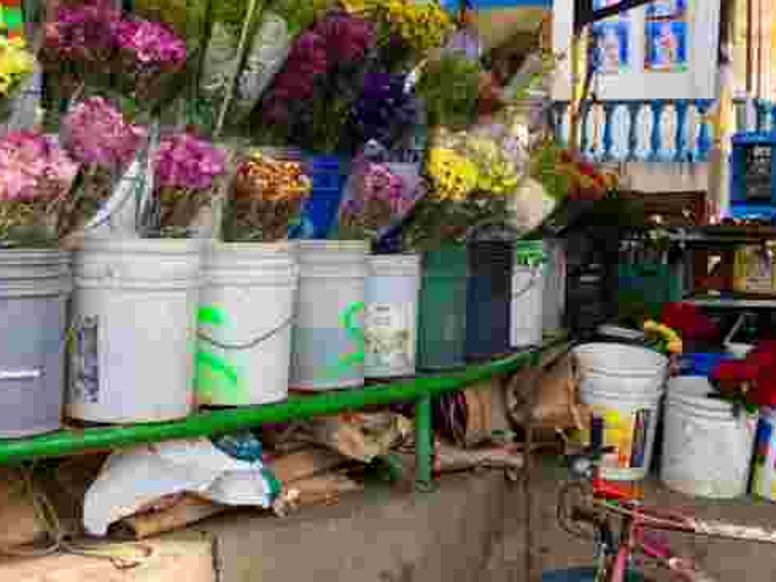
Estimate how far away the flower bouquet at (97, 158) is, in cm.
292.4
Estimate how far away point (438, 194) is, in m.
3.96
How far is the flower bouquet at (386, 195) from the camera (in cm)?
378.7
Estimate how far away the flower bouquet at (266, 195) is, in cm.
335.7
